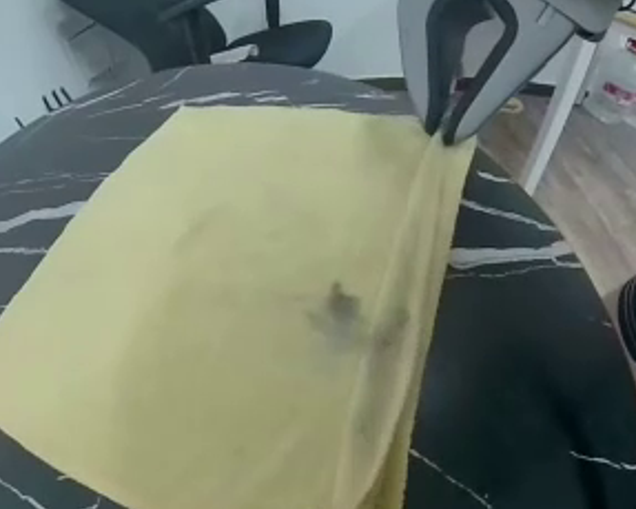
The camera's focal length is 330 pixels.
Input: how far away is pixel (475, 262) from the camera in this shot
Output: Roughly 16.0cm.
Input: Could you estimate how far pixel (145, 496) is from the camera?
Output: Roughly 10.1cm.
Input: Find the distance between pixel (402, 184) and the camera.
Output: Roughly 20.2cm.
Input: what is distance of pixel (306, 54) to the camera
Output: Roughly 113.4cm.
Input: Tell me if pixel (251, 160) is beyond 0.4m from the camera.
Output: No.
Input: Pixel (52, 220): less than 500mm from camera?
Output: Yes.
